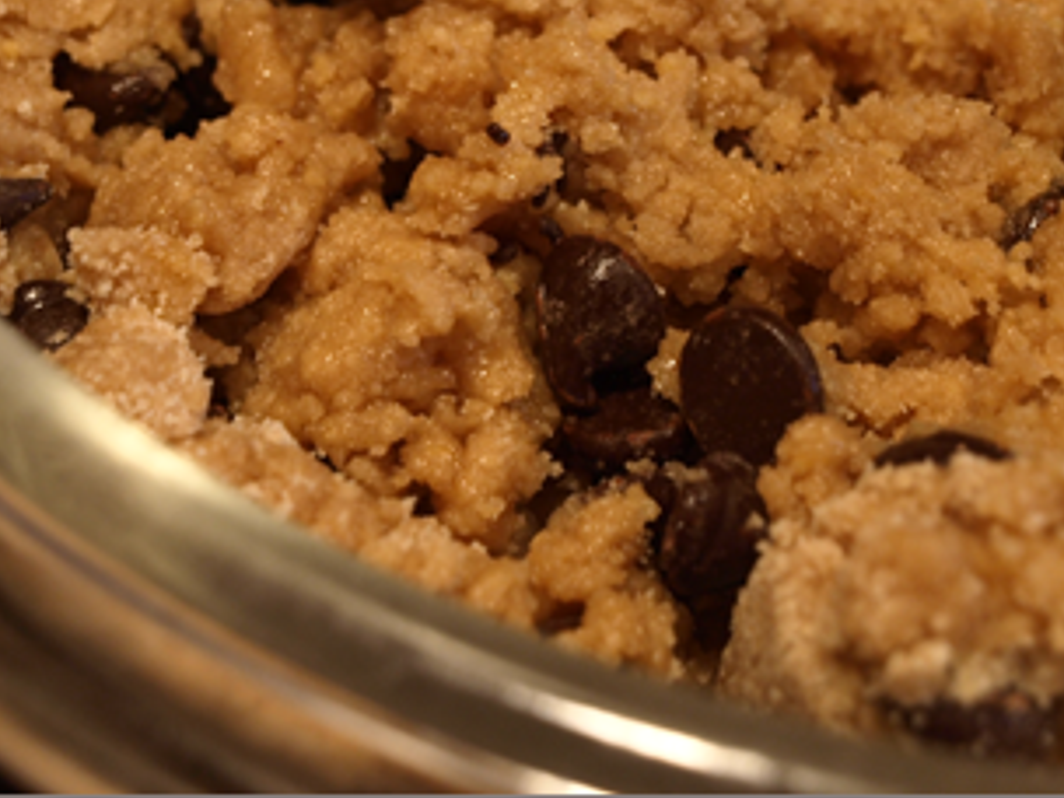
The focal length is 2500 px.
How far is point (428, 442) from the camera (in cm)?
15.7
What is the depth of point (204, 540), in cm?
12.7
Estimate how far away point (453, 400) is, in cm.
16.1
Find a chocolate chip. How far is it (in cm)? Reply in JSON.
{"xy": [593, 316], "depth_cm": 15.9}
